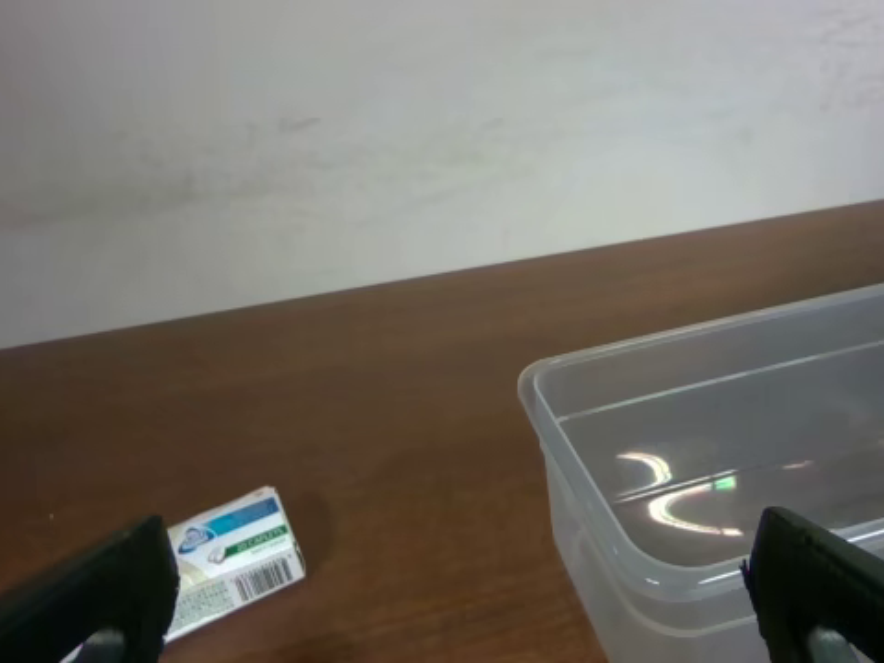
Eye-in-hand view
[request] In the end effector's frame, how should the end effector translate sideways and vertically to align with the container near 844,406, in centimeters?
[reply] Right: 21.2cm, down: 11.1cm
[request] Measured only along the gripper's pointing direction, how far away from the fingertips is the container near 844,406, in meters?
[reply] 0.212m
